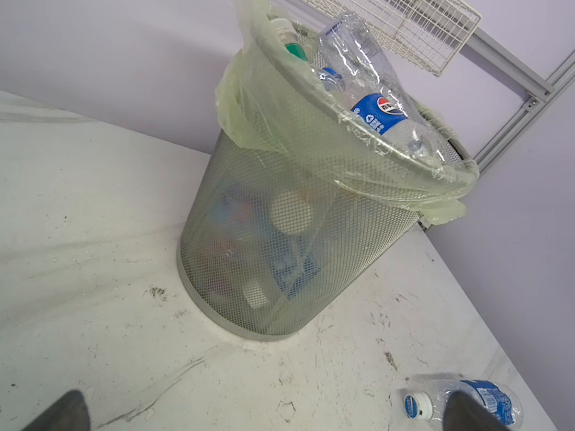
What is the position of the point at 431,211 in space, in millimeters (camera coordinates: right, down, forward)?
(128, -4, 322)

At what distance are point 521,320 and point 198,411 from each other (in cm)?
74.2

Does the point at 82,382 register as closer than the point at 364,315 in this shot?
Yes

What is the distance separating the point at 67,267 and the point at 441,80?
2.397 ft

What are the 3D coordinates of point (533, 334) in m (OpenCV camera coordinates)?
(0.513, 0.233, 0.771)

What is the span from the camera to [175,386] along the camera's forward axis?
35.2 cm

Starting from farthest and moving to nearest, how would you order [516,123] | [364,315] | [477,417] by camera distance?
[516,123]
[364,315]
[477,417]

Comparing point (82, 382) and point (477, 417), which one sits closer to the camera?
point (477, 417)

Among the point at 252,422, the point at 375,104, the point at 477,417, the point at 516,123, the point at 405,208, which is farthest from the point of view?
the point at 516,123

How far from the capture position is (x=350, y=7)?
22.73 inches

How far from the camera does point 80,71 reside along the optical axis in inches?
21.32

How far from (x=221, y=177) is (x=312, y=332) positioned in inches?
10.04

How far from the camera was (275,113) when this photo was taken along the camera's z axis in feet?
0.93

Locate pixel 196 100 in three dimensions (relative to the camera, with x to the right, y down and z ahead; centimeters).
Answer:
(-16.4, -19.3, 62.3)

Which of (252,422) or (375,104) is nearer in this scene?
(375,104)

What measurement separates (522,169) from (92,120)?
0.91 m

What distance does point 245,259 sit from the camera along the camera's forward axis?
0.37 m

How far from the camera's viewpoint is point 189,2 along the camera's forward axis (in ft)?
1.71

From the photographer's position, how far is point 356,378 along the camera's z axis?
19.04 inches

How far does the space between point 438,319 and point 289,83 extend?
1.922ft

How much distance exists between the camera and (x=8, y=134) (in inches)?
17.88

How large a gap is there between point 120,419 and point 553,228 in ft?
2.82

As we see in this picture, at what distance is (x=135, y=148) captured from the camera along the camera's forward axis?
571mm
